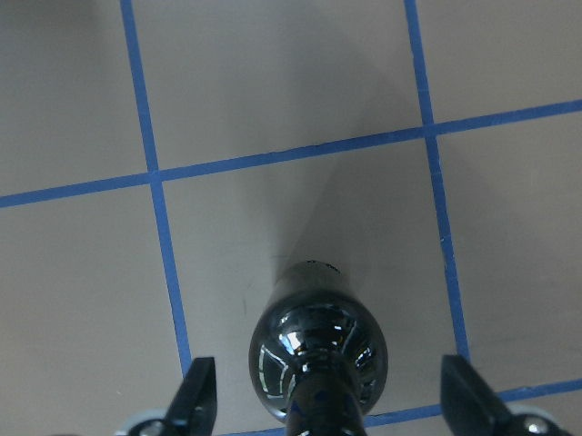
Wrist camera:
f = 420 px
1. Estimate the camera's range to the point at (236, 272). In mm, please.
around 366 mm
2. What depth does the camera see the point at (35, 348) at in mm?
around 371 mm
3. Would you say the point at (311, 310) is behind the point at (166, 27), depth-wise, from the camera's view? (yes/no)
no
